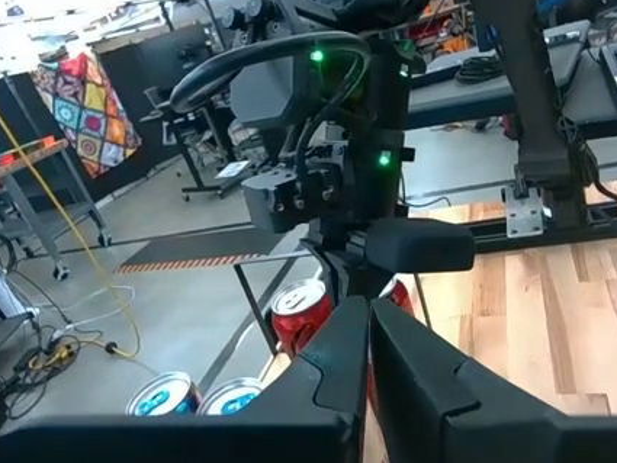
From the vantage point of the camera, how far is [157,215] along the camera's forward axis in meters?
4.544

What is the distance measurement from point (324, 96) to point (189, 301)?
8.953 feet

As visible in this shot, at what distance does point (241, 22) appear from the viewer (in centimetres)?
27.5

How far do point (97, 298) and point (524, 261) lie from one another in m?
3.250

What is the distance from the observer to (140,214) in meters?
4.787

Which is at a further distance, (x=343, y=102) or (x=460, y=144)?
(x=460, y=144)

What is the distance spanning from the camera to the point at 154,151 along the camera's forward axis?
19.106 feet

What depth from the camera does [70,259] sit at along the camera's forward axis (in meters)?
4.250

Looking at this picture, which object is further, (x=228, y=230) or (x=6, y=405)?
(x=228, y=230)

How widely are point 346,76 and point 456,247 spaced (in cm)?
11.9

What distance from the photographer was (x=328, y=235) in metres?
0.335

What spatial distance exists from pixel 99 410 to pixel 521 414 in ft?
8.167

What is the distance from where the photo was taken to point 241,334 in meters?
2.352

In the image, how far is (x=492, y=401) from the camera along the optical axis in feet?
0.196

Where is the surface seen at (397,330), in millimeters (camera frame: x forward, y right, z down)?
(85, 16, 18)

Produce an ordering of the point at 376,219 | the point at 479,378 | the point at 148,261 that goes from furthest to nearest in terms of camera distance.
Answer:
the point at 148,261
the point at 376,219
the point at 479,378

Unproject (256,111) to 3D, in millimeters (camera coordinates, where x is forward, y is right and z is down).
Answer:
(274, -30, -70)

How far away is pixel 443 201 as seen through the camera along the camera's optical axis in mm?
2834

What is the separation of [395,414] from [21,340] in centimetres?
353.0

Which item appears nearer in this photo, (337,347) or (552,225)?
(337,347)

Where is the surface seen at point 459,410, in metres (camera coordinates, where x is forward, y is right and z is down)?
(0.057, 0.019, 0.022)

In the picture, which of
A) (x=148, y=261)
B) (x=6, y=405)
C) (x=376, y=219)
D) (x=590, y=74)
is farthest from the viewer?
(x=148, y=261)

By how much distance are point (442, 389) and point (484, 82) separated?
43.75 inches
